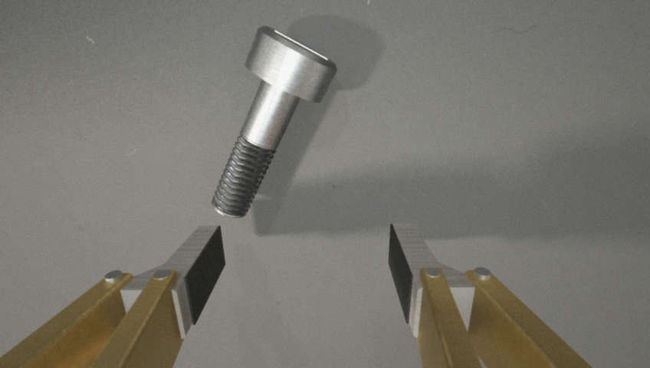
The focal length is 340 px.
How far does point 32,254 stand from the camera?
18.0 cm

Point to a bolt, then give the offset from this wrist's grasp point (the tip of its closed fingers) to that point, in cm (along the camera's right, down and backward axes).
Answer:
(270,113), offset (-1.1, -5.1, 2.4)

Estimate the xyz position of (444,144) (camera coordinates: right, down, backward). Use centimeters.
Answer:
(5.0, -1.7, -14.3)

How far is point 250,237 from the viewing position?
167 mm

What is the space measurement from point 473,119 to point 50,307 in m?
0.245

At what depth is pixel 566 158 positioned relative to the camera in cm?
14.1

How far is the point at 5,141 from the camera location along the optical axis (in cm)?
15.6

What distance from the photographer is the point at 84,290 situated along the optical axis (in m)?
0.187

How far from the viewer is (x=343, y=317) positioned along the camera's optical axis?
0.182 meters

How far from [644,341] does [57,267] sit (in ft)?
1.024

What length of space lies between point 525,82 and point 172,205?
6.40 inches

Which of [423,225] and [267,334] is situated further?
[267,334]

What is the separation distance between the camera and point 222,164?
153 mm

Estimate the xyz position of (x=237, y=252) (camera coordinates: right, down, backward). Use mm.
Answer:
(-44, 35, -171)

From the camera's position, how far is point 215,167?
15.4 cm

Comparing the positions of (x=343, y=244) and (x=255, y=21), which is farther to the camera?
(x=343, y=244)

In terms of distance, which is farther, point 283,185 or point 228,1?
point 283,185

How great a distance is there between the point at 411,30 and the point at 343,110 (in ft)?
0.129
